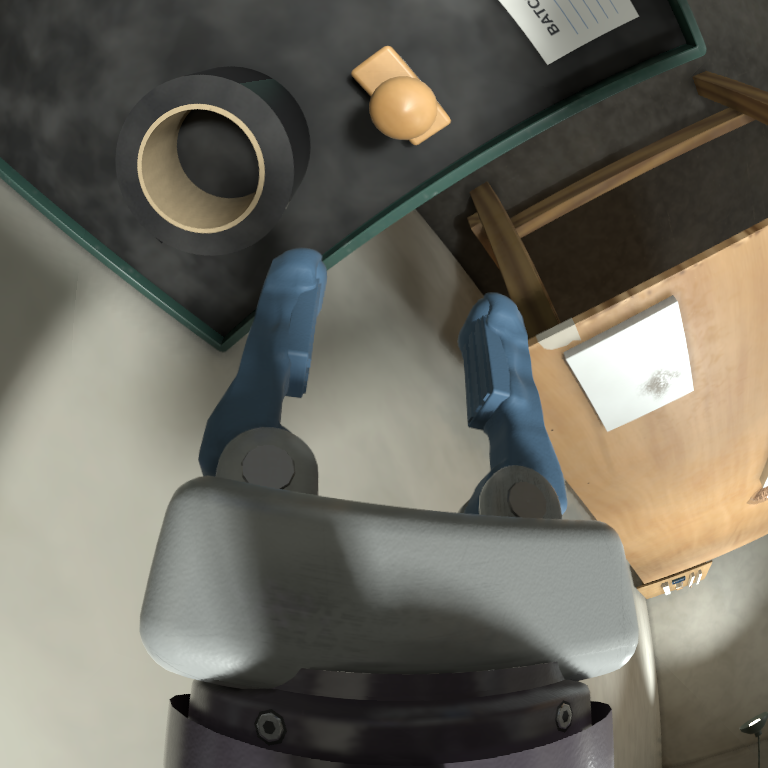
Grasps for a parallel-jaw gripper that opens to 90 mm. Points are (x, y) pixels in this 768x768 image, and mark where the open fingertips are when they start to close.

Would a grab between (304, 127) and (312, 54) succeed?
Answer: No

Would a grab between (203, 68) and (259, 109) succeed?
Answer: No

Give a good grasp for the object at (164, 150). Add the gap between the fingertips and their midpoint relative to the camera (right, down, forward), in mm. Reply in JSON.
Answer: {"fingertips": [[155, 79], [194, 128]], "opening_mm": 44, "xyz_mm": [-126, -170, 175]}

